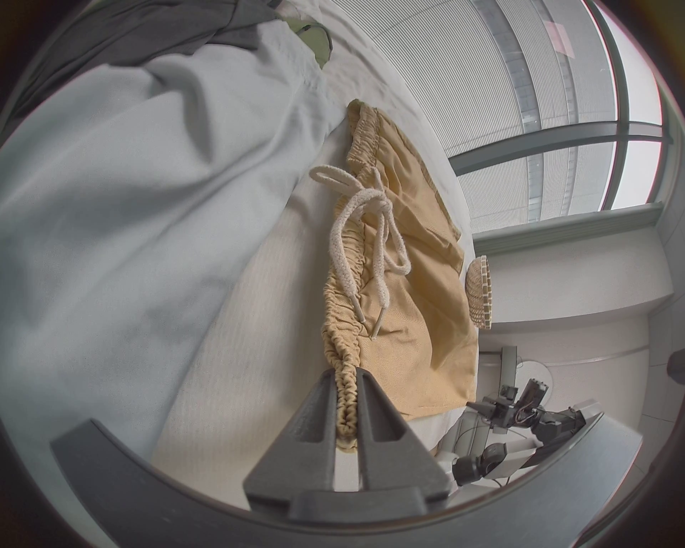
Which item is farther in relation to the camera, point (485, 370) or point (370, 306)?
point (485, 370)

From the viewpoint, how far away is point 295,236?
0.117 meters

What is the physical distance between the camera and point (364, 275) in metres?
0.123

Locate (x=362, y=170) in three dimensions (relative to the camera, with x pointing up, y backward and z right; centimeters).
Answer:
(8.5, -13.8, 1.7)

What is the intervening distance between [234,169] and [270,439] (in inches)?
5.98

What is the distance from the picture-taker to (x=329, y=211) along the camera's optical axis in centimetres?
14.2

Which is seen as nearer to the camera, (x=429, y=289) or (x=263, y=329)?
(x=263, y=329)

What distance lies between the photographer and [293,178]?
0.110m

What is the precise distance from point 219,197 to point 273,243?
0.137 ft

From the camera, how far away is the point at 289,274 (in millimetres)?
112

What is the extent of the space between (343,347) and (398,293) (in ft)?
0.287

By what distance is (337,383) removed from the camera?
0.075 m

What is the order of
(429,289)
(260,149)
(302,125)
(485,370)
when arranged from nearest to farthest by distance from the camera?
(260,149) → (302,125) → (429,289) → (485,370)

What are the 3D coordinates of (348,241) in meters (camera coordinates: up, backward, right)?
(0.022, -0.120, 0.004)

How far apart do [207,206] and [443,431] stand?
0.605 meters

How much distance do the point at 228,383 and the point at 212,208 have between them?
0.084 meters

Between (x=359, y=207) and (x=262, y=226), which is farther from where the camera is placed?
(x=359, y=207)

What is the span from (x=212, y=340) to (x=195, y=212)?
5.8 cm

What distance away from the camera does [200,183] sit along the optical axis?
60 mm

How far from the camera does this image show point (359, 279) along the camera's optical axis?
11.8cm

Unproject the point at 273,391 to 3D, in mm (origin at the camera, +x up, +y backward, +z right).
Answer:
(-67, -92, -40)

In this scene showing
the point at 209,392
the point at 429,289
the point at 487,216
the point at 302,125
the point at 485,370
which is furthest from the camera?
the point at 485,370

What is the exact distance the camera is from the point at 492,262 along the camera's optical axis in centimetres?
167.1
